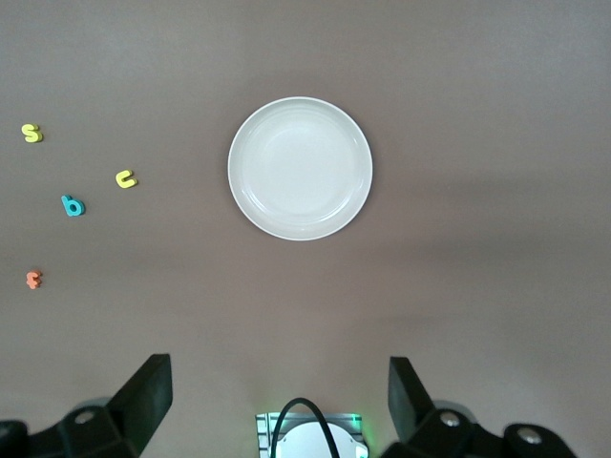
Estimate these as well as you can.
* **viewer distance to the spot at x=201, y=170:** 53.4 centimeters
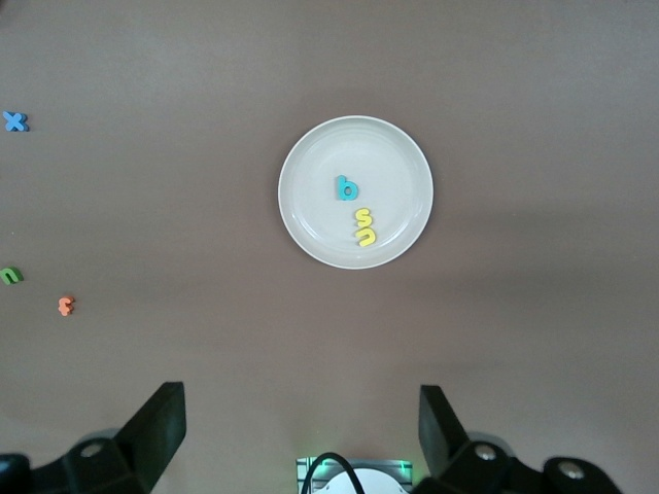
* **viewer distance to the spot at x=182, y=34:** 48.5 centimeters
